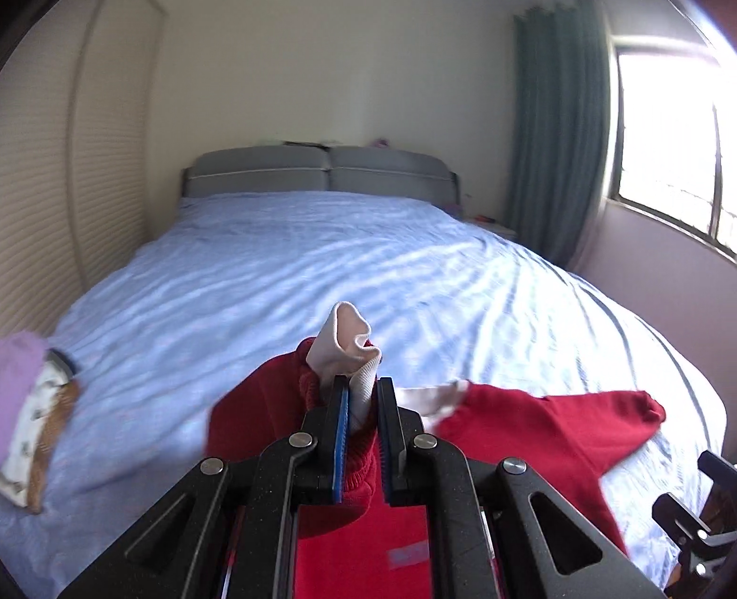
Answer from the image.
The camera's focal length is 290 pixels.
Tell me whether the point at [251, 312] is closer to the camera than the point at [330, 375]. Return a boolean. -> False
How far from the camera would you say the point at [466, 364] is? Report lengths in metres. Number only. -> 0.404
What distance is the point at [340, 240] from the camera at? Report lengths in metres. Number only. -> 0.902
How far is the point at [461, 136] from the point at [251, 312]? Report lengths in metres. Number only. -> 2.306
